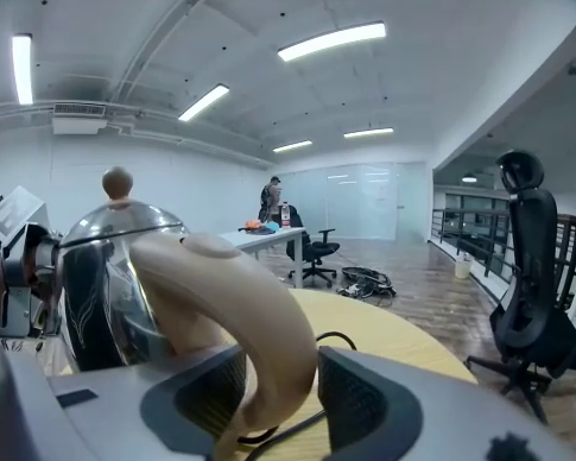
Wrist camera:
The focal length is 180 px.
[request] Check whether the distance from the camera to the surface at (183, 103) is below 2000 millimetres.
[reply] No.
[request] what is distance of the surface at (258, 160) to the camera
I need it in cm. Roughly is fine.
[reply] 570 centimetres.
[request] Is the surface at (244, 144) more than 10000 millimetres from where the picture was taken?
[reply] No.
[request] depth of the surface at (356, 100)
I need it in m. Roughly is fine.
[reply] 4.05 metres.
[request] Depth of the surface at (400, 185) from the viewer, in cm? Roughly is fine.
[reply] 492 centimetres.
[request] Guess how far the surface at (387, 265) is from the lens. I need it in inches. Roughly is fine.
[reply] 110 inches.
